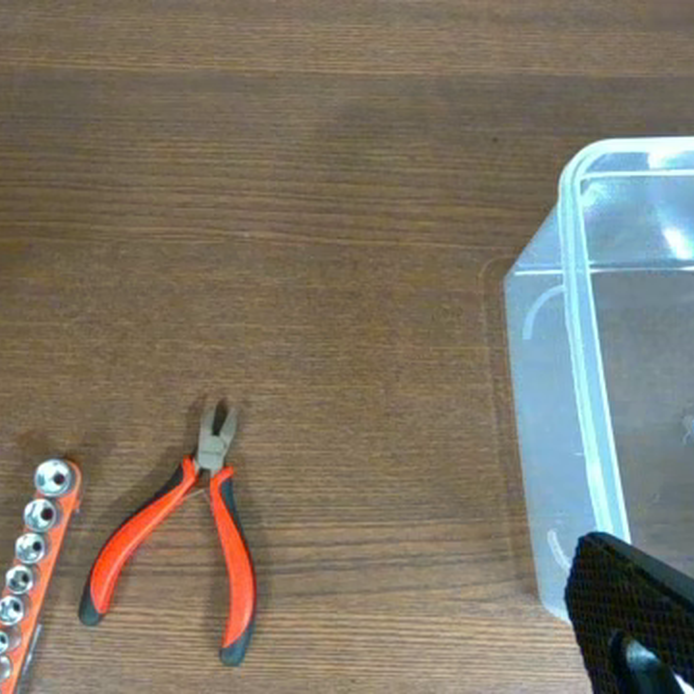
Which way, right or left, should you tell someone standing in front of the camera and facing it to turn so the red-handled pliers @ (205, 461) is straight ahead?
right

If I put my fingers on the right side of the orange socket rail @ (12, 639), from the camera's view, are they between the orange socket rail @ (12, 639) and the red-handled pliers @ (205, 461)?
yes

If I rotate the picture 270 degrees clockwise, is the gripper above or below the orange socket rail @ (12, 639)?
above

